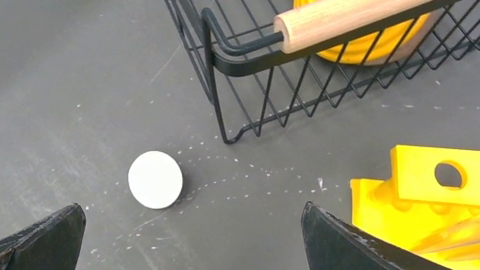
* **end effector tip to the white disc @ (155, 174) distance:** 0.195 m
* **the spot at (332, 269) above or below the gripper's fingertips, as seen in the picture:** below
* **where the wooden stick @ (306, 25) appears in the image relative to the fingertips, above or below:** above
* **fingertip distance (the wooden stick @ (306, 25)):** 0.099 m
